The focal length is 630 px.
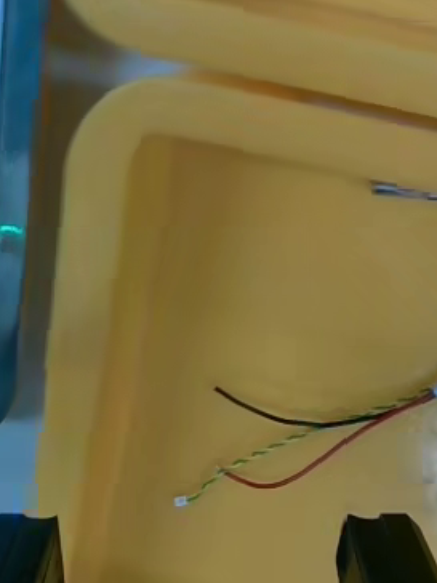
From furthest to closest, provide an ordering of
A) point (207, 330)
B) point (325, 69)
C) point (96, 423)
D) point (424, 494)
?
point (424, 494)
point (207, 330)
point (96, 423)
point (325, 69)

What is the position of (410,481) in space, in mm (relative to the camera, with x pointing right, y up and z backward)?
(82, -80, -280)

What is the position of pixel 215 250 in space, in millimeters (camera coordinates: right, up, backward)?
(-1, 16, -240)

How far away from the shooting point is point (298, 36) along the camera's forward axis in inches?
5.75

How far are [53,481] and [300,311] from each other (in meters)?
0.108

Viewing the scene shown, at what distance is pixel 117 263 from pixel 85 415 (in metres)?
0.053

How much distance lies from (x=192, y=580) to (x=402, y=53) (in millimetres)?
264

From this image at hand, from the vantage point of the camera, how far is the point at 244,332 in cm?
25.4

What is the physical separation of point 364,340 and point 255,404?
0.053 meters

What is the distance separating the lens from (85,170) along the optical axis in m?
0.162

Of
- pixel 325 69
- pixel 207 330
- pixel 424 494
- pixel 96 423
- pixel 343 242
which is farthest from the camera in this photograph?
pixel 424 494

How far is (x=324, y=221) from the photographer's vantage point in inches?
9.13

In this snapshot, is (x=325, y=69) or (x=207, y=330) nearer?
(x=325, y=69)

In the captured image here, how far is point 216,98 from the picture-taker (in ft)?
0.500

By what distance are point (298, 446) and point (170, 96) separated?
17.3cm

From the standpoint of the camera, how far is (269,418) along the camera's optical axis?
0.262m

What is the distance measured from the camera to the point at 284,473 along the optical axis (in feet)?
0.928

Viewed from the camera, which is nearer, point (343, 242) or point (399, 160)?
point (399, 160)

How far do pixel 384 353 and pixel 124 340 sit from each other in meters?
0.102

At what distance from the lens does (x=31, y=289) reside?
0.253 m

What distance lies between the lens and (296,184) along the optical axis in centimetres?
22.7

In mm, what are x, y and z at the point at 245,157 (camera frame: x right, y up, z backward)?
(10, 48, -224)
